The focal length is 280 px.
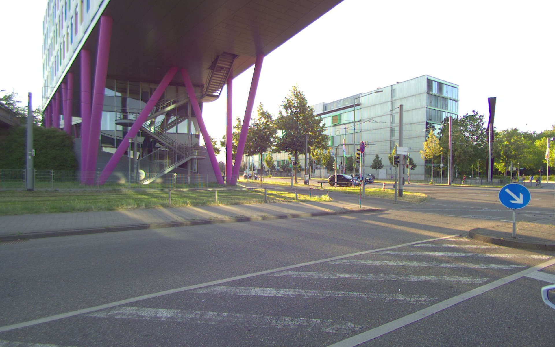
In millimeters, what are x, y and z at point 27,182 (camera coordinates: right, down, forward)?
(-16068, 426, 18093)

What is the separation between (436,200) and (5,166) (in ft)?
118

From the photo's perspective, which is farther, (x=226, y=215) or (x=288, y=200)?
(x=288, y=200)

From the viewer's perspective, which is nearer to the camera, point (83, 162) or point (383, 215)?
point (383, 215)

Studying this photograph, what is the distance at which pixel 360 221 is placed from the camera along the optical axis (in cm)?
982

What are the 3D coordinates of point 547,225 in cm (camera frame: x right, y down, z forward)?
(776, 137, 823)

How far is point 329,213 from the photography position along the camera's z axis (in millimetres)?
12013

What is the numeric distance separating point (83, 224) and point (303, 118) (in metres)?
32.8

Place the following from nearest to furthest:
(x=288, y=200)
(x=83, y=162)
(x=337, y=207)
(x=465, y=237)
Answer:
(x=465, y=237), (x=337, y=207), (x=288, y=200), (x=83, y=162)

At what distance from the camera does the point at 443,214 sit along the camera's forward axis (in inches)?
463

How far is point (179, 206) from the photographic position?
11.8m

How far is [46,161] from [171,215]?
26484mm

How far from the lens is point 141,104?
33.9 m

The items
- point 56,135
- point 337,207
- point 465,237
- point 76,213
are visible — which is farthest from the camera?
point 56,135

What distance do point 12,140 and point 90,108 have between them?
540 inches

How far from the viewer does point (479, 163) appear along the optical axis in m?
72.7

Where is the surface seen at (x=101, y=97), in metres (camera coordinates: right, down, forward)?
(-14.03, -5.89, 22.35)

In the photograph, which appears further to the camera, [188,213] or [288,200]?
[288,200]

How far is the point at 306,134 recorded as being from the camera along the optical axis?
3952cm

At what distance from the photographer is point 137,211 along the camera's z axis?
10302 millimetres

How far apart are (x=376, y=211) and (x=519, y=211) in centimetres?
631

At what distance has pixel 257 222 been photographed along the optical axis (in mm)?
9317

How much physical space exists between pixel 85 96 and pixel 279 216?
24420 millimetres
